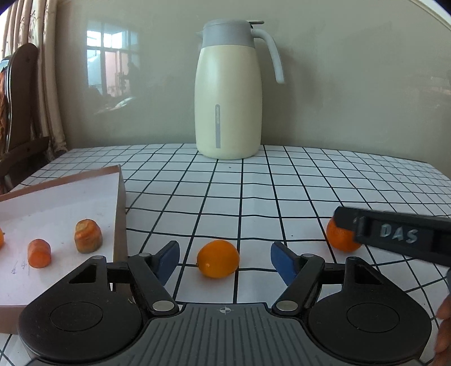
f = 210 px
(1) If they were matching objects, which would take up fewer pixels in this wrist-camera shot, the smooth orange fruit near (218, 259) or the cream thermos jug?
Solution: The cream thermos jug.
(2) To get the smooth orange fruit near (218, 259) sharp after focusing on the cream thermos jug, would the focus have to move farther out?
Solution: No.
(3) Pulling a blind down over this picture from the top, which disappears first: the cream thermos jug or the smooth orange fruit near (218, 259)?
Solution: The cream thermos jug.
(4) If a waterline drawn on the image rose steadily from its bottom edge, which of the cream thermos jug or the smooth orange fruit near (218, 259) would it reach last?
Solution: The cream thermos jug.
